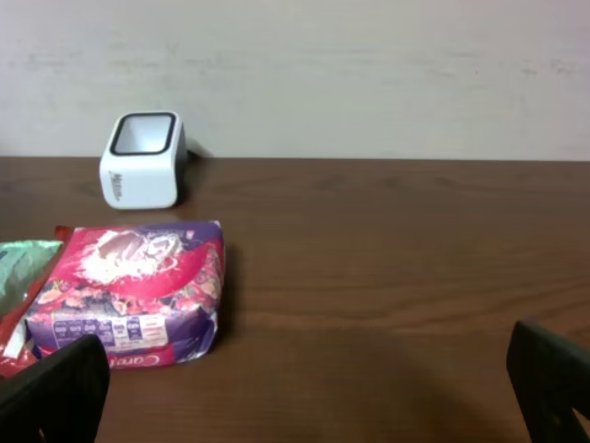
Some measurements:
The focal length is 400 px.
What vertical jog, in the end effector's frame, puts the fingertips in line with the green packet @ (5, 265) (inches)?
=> down 3.9
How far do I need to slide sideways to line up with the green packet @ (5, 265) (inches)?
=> left 9.7
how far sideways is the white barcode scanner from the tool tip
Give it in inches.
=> left 7.1
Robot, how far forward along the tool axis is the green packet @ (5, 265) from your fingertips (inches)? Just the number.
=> 8.3
